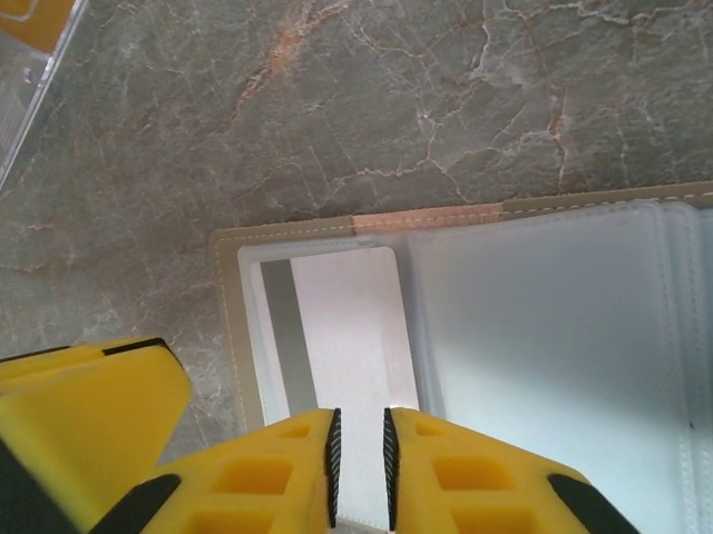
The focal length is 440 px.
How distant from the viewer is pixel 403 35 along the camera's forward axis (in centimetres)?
11.6

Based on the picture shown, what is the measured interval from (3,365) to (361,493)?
111mm

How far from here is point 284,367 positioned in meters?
0.151

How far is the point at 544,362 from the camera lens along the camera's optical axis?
105 mm

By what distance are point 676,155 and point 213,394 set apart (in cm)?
17.4

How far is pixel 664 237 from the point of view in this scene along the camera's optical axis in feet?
0.297

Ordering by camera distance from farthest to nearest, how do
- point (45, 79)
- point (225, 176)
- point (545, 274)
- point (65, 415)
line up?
point (45, 79) > point (225, 176) > point (545, 274) > point (65, 415)

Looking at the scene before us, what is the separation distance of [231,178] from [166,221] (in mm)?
41

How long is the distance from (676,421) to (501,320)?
0.136 feet

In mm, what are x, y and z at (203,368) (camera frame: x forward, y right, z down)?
(180, -65, 44)

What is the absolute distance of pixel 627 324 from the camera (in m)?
0.095

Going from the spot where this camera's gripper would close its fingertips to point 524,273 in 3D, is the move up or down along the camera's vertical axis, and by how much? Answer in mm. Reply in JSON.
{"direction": "up", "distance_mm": 33}

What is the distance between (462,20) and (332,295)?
0.272 feet

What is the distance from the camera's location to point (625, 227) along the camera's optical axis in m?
0.094

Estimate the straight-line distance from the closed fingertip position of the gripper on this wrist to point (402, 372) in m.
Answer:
0.034

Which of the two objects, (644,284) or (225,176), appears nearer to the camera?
(644,284)

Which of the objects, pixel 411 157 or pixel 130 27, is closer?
pixel 411 157

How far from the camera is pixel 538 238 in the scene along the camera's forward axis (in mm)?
102

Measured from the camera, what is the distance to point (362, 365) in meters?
0.132

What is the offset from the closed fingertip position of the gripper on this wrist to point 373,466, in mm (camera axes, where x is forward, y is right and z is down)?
(43, 4, 29)

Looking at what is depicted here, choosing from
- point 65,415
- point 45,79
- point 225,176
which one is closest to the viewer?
point 65,415

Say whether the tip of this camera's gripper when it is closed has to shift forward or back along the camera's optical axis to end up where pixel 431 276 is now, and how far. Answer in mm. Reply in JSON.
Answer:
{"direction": "forward", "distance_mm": 23}

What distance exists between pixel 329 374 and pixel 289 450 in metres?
0.069

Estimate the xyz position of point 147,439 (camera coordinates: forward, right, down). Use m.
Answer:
(0.095, -0.047, 0.039)

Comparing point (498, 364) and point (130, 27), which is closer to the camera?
point (498, 364)

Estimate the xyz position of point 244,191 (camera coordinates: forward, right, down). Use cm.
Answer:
(15.2, -4.1, -2.5)

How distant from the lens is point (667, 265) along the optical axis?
89mm
